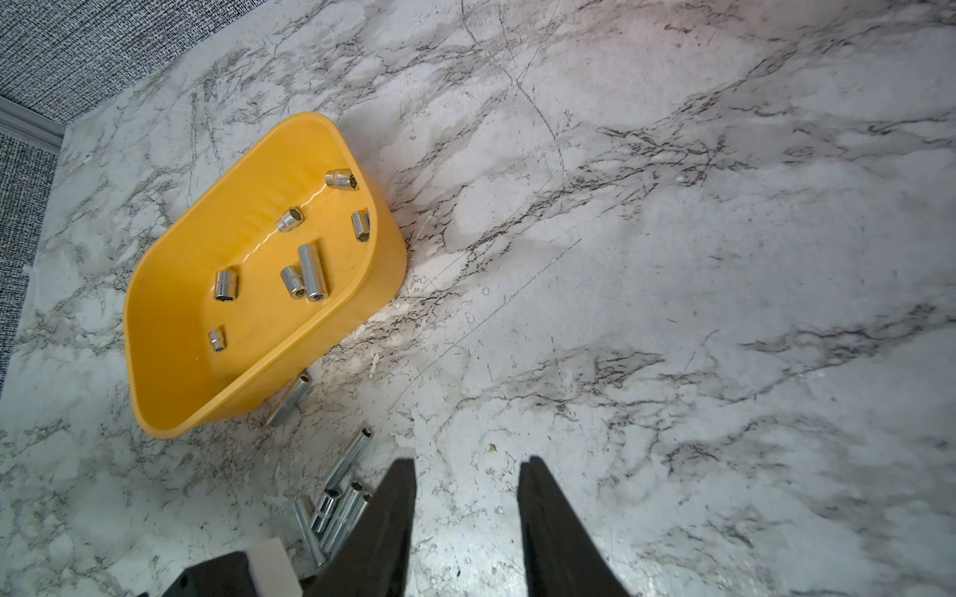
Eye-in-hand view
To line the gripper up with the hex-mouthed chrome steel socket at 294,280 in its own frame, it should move 15 cm left and 4 cm down.
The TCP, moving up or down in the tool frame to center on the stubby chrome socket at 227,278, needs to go 5 cm down.
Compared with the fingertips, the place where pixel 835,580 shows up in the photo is lower.
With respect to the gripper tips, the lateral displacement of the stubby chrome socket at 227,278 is 24 cm left.
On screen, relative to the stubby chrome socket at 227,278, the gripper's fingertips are lower.
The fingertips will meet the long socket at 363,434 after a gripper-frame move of 8 cm left, 11 cm down and 12 cm forward.
